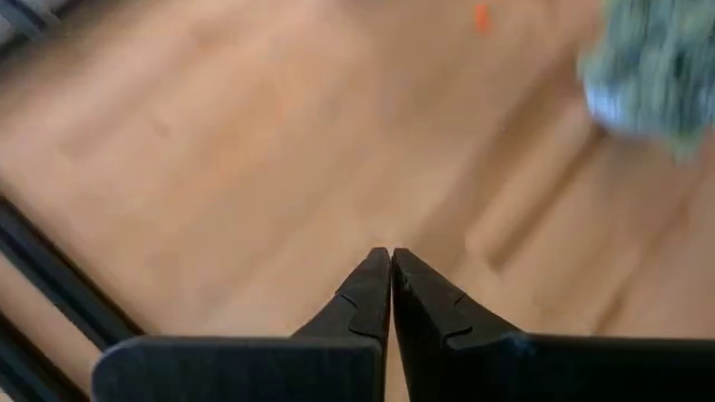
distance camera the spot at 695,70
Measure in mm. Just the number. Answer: 241
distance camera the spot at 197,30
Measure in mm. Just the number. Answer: 320
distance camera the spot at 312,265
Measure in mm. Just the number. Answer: 295
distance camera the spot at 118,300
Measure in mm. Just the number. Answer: 273
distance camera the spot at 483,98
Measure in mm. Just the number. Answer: 344
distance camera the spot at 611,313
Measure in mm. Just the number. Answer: 318
